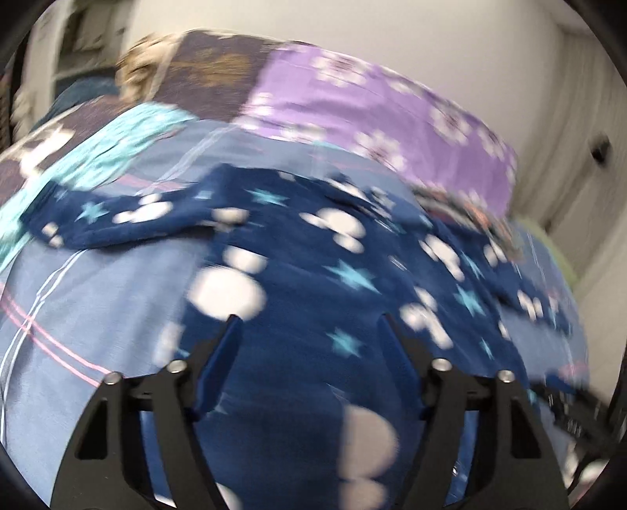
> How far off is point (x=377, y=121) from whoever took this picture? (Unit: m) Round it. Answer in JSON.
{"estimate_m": 0.89}
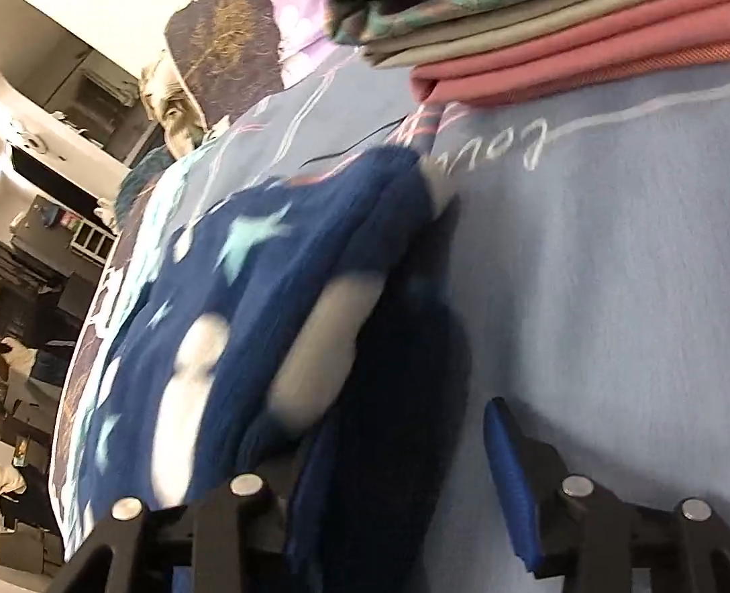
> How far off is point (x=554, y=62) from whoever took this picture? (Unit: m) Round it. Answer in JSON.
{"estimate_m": 0.14}
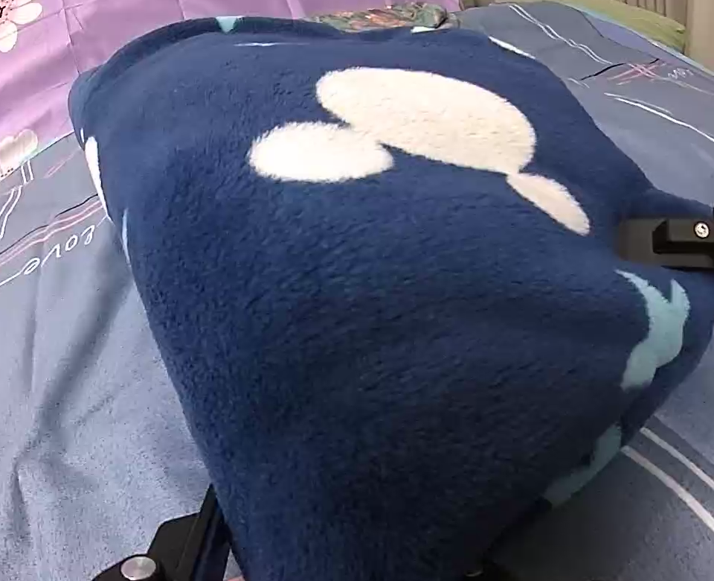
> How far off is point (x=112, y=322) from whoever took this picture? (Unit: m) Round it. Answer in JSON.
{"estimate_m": 0.19}
